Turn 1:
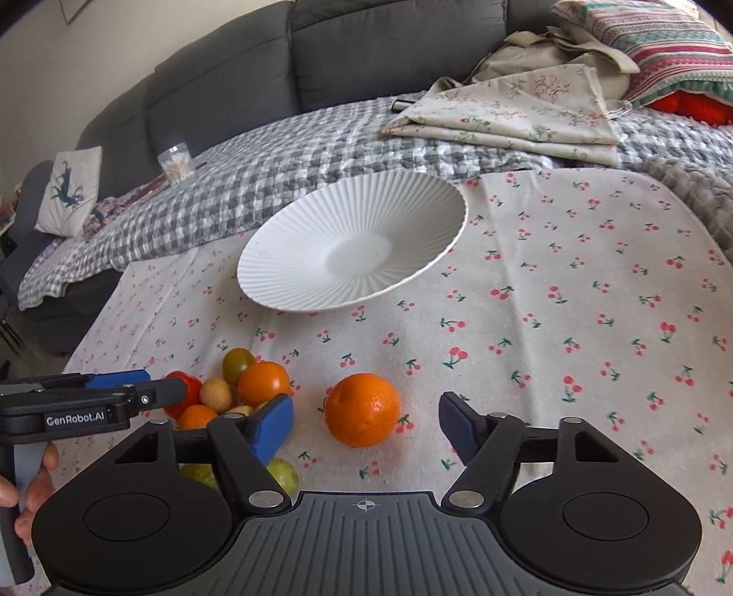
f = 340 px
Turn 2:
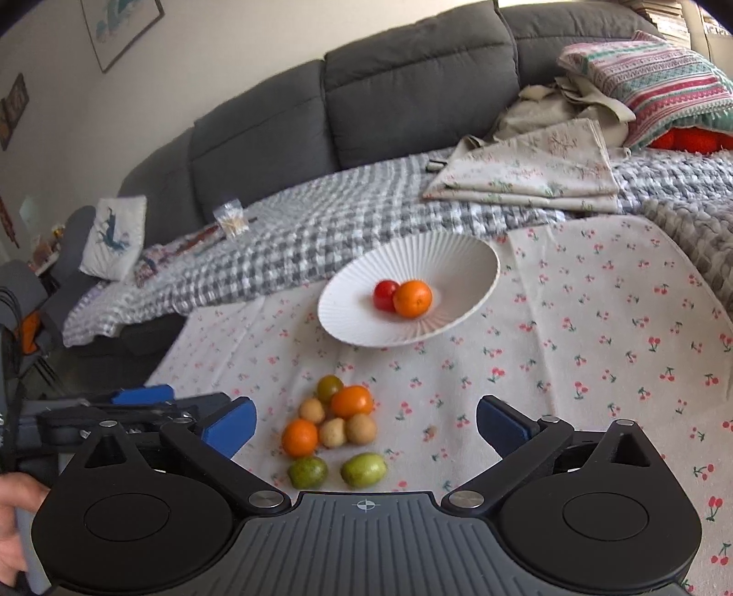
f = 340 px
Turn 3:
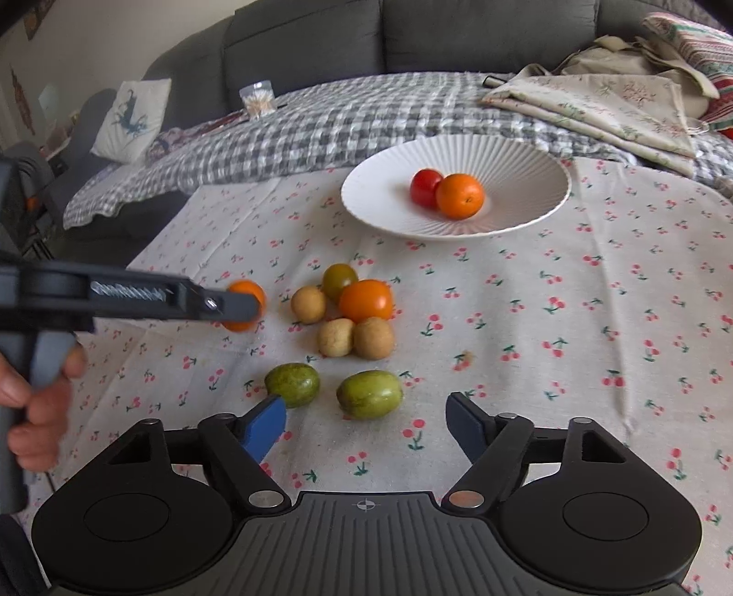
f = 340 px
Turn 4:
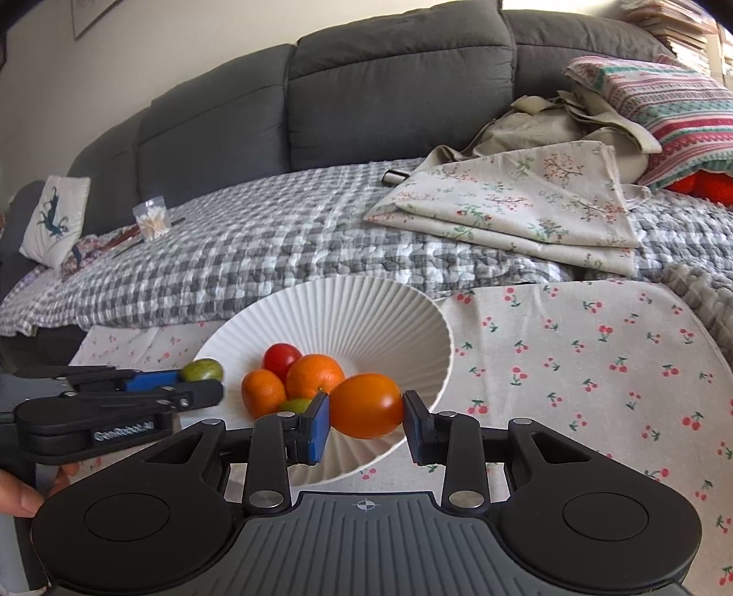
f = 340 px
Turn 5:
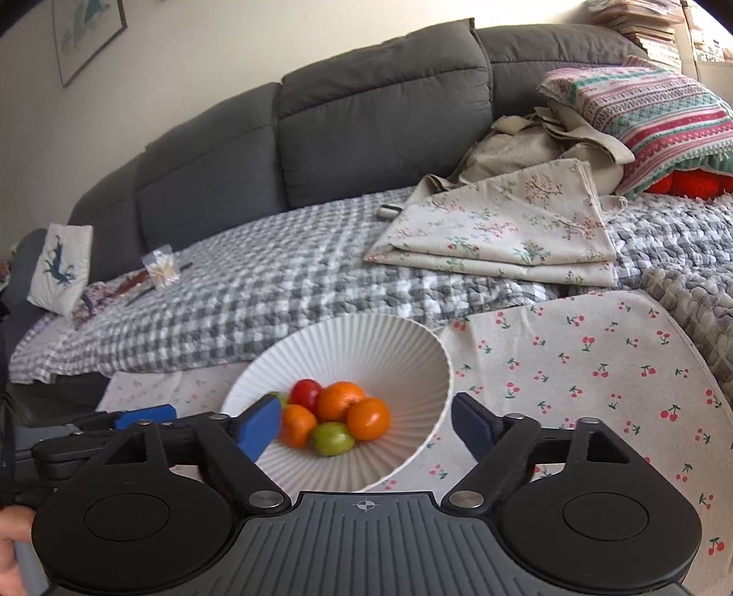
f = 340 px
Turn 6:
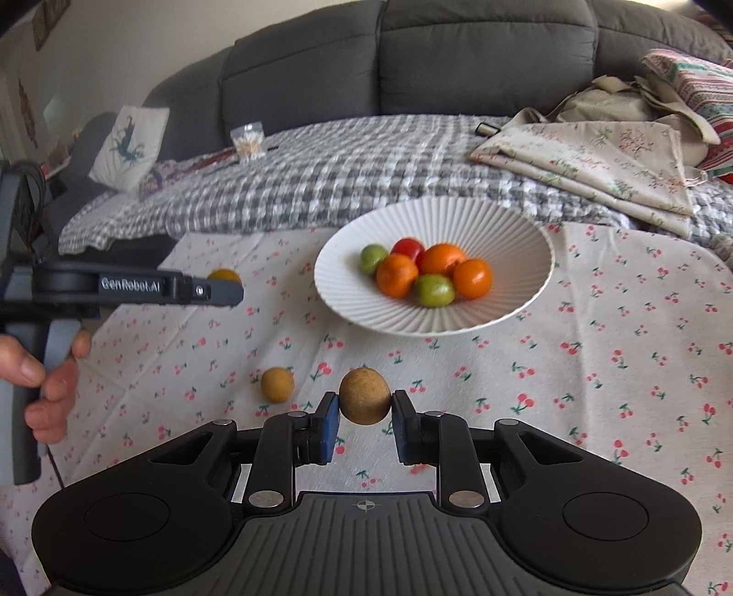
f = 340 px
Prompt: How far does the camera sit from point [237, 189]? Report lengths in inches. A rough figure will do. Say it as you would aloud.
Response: Twenty inches.

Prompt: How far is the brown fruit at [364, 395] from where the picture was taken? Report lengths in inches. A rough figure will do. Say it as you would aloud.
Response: Five inches.

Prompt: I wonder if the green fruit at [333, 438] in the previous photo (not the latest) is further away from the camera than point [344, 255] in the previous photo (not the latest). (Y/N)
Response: N.

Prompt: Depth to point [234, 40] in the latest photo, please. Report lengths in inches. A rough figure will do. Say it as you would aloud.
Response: Thirty-eight inches.

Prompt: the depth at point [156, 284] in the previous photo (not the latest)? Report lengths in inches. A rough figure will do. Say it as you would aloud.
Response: Twenty-five inches.

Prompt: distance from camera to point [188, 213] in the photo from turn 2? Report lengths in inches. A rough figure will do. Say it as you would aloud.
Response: Forty-six inches.

